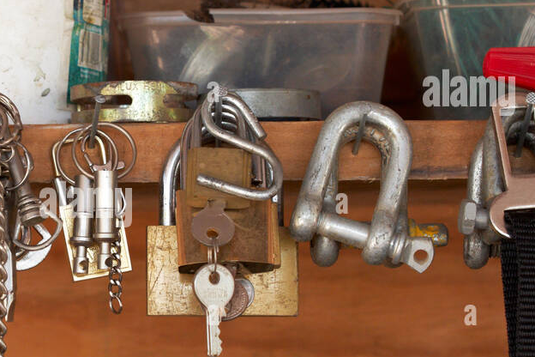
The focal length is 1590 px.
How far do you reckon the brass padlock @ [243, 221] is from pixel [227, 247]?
1.3 centimetres

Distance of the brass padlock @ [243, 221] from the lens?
66.7 centimetres

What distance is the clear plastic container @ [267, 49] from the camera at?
76.7 centimetres

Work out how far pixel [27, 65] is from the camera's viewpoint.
72.1 centimetres

